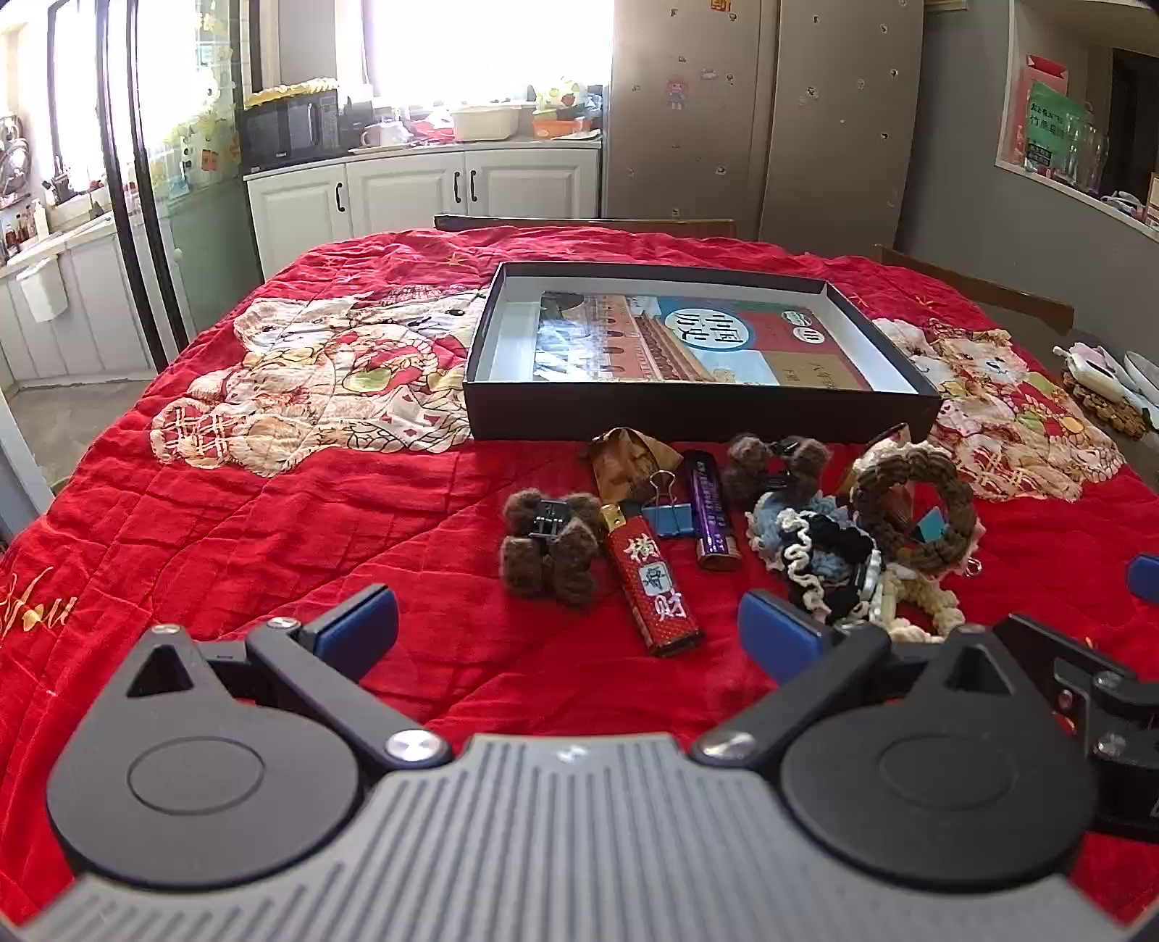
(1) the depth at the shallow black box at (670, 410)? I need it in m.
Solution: The shallow black box at (670, 410) sits about 0.312 meters away.
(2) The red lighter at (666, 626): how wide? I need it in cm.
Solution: Probably around 2.2 centimeters.
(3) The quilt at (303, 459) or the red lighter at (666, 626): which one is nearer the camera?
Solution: The red lighter is nearer.
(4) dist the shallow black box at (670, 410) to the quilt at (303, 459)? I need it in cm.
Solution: Estimated: 22.7 centimeters.
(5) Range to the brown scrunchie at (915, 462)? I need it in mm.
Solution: 216 millimeters.
